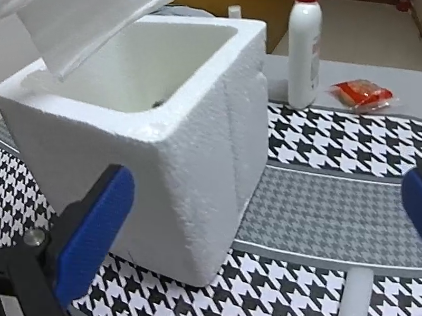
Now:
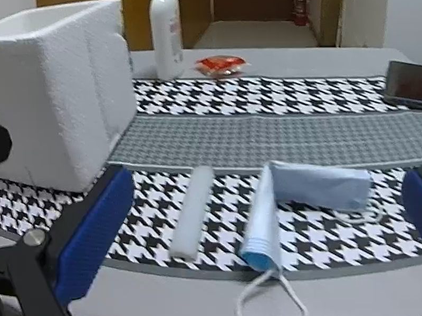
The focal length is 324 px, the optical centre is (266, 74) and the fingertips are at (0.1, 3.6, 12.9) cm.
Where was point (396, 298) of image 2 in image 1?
out of view
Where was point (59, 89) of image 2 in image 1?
[189, 199]
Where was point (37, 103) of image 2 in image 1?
[159, 213]
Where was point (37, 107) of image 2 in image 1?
[159, 217]
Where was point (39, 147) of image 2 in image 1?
[151, 243]
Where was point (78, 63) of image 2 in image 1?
[215, 146]
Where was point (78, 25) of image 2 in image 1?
[218, 90]
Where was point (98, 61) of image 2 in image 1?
[238, 126]
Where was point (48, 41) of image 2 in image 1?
[175, 142]
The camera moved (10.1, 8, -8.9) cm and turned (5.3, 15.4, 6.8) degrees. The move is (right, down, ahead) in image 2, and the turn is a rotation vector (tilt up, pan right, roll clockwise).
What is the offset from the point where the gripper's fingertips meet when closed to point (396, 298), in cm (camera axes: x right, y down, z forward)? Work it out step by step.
In image 1: out of view, so can't triangulate
Depth by eye ≈ 17.6 cm
Right of the camera ≈ 9.2 cm
Down from the camera ≈ 15.9 cm
From the fingertips = (right, down, depth) − fingertips = (9.2, 15.9, 17.6) − (0.1, 3.6, 12.9) = (9.1, 12.3, 4.7) cm
Is that point where the fingertips would close? no
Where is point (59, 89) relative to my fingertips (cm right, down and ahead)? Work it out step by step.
In image 1: (189, 199)
Lens distortion: significant, but it mostly cancels in the depth
With the camera's turn undone = (189, 199) rotated by (-5.3, -15.4, -6.8) degrees = (103, 266)
Disparity in y = 266 − 89 = 177 px
Pixels from centre = 266 − 74 = 192 px
Depth = (focal length × move down − pixels from centre × move ahead) ÷ disparity = (324 × 8 − 192 × (-8.9)) ÷ 177 = (2592 − (-1708.8)) ÷ 177 = 4300.8 ÷ 177 = 24.3 cm
Right of the camera ≈ -18.3 cm
Down from the camera ≈ 1.3 cm
From the fingertips = (right, down, depth) − fingertips = (-18.3, 1.3, 24.3) − (0.1, 3.6, 12.9) = (-18.4, -2.3, 11.4) cm
Is that point where the fingertips would close? no
